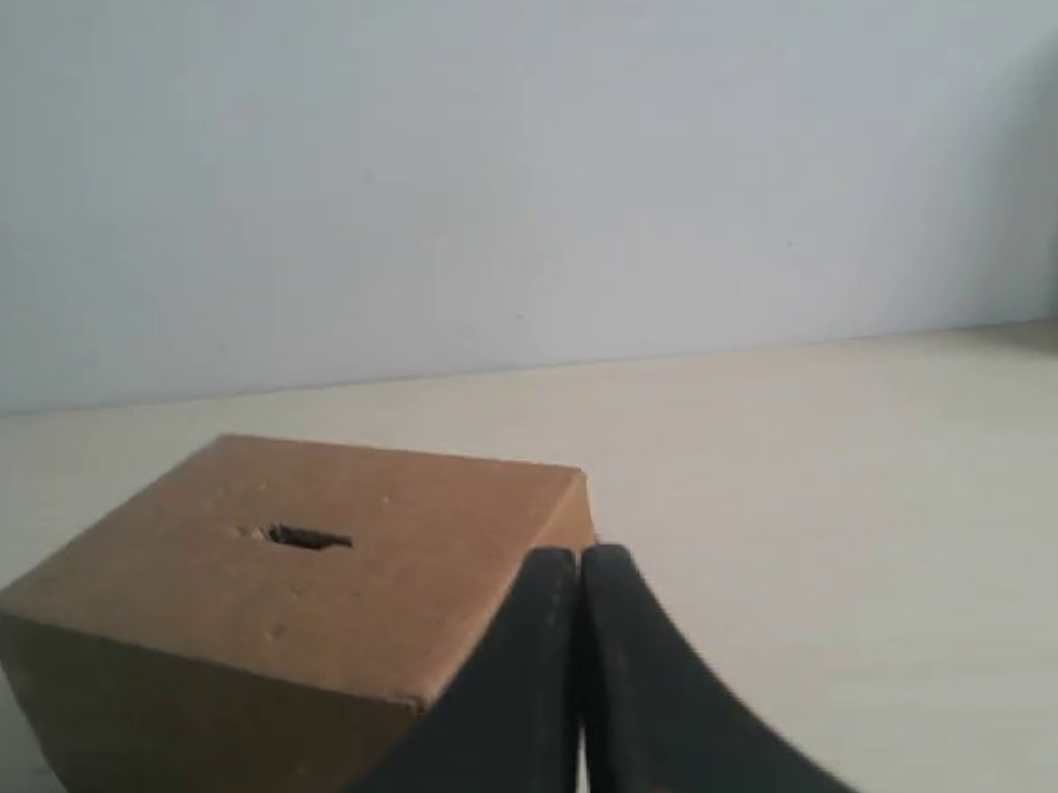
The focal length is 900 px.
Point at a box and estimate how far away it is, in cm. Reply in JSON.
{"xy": [231, 645], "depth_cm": 29.4}
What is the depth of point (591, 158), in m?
0.654
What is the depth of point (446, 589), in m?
0.303
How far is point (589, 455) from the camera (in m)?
0.587
